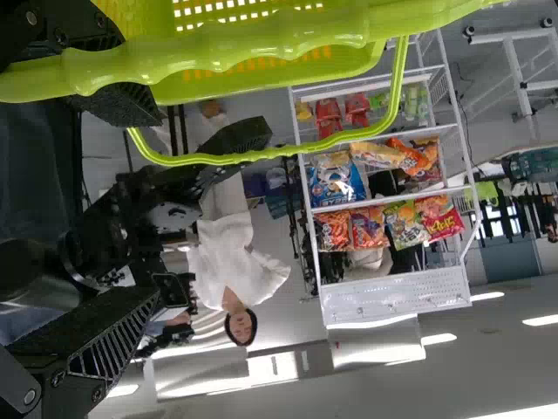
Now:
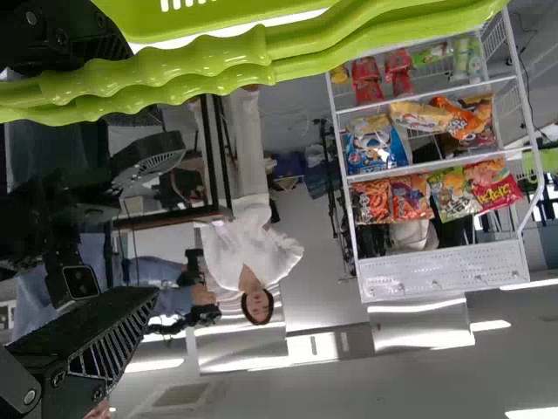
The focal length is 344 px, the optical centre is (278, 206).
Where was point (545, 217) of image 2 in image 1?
[484, 236]
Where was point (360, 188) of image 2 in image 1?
[323, 218]
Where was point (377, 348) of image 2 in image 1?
[335, 366]
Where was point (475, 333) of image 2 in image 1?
[426, 347]
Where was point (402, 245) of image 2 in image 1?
[359, 265]
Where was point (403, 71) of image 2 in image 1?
[361, 113]
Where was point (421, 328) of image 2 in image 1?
[377, 345]
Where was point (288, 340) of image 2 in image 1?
[248, 360]
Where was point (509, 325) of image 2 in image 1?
[455, 338]
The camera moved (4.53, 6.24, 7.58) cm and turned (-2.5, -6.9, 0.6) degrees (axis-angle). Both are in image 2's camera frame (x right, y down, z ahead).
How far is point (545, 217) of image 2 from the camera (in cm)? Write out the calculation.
Match in image 1: (484, 236)
Lens distortion: small
With the camera's turn undone = (484, 236) rotated by (2.5, 6.9, -0.6) degrees = (545, 220)
Shift in y = 220 - 217 = 3 px, too small to triangulate
Depth ~ 781.2 cm
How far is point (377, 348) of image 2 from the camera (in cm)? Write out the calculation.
Match in image 1: (335, 366)
Lens distortion: small
With the camera's turn undone = (335, 366) rotated by (2.5, 6.9, -0.6) degrees = (379, 351)
Shift in y = 351 - 348 = 3 px, too small to triangulate
Depth ~ 355.2 cm
